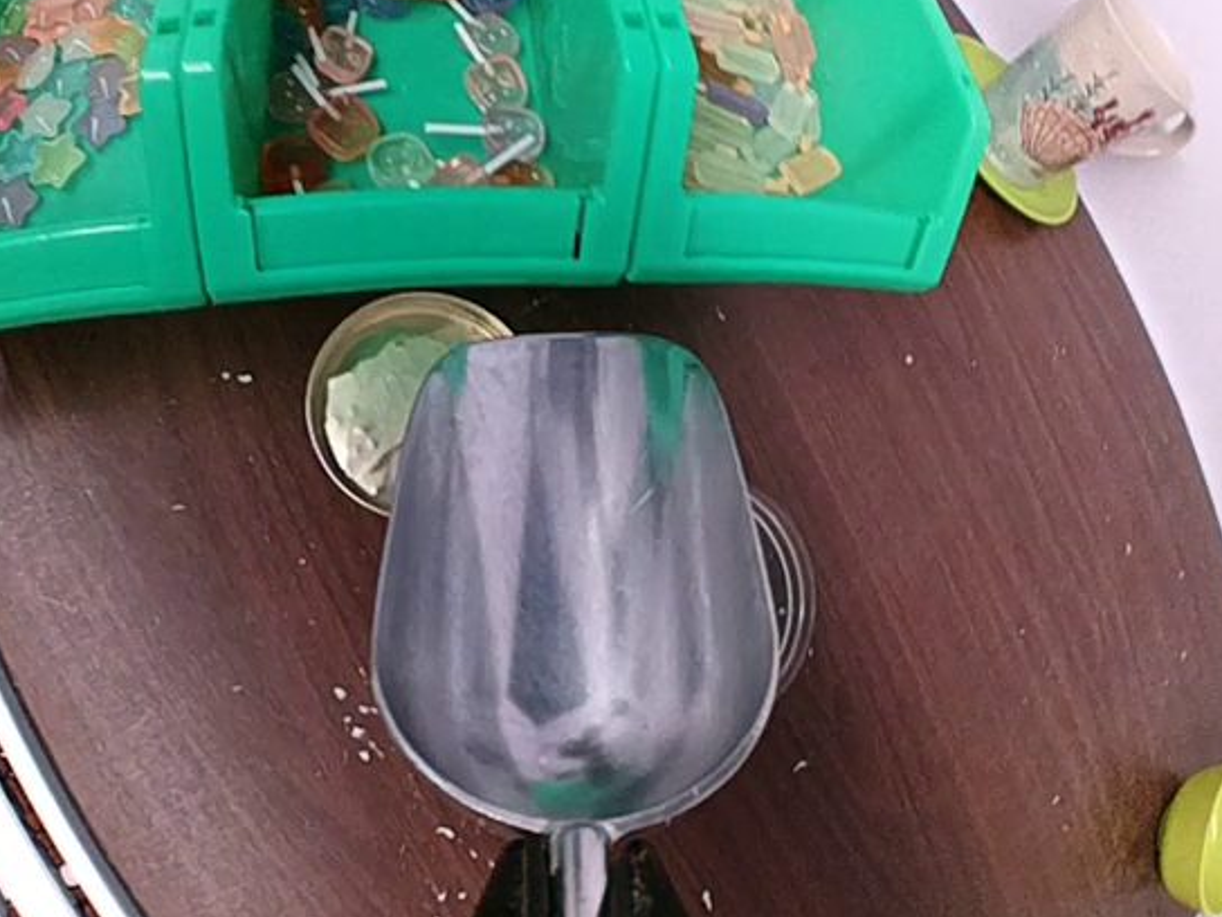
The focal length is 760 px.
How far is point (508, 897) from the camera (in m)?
0.07
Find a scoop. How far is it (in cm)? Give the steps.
Location: (573, 630)
Edge pixels: (374, 670), (776, 670)
Span in the image = 776 - 374 = 402 px
True span ≈ 5.6 cm
Depth = focal length × true span / span in the image = 760 × 5.6 / 402 = 10.6 cm
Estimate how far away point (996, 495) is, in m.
0.36
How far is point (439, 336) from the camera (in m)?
0.28
